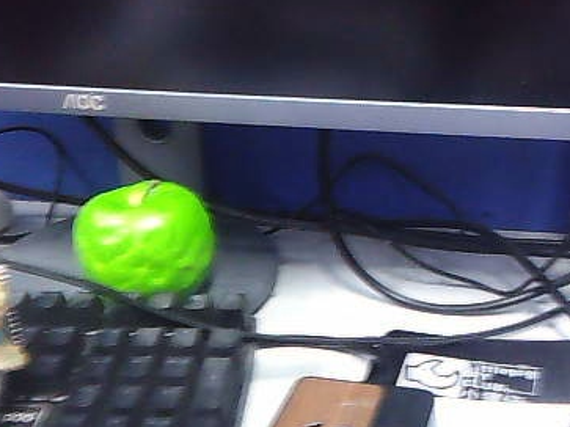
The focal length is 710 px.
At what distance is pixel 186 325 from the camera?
1.214ft

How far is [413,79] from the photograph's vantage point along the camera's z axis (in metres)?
0.363

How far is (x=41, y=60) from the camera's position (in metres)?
0.406

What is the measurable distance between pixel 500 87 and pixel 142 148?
264 millimetres

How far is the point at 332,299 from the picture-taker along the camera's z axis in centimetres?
47.1

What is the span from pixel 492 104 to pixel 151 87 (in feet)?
0.599

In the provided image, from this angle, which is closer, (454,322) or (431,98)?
(431,98)

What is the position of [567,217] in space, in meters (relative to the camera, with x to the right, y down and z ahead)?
(0.219, 0.003, 0.546)

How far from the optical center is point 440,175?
55.4cm

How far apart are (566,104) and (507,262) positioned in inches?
7.06

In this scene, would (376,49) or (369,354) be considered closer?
(376,49)

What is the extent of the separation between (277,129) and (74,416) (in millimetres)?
299

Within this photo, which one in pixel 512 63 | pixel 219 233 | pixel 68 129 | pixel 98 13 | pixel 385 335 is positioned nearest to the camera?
pixel 512 63

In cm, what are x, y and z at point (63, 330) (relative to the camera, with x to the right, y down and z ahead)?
(-11.3, 6.0, 36.9)

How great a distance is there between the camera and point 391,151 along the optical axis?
1.819 feet

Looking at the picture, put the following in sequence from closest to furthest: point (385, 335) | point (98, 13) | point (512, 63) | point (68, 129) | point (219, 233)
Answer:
point (512, 63) < point (98, 13) < point (385, 335) < point (219, 233) < point (68, 129)

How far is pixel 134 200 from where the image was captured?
42.0 centimetres

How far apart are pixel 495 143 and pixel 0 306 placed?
369 millimetres

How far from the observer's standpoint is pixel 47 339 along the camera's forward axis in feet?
1.194

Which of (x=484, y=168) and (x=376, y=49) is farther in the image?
(x=484, y=168)

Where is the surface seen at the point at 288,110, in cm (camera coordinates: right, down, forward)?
(0.2, -5.5, 38.4)

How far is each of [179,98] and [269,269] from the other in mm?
149

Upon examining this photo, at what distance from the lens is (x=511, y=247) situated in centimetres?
46.5
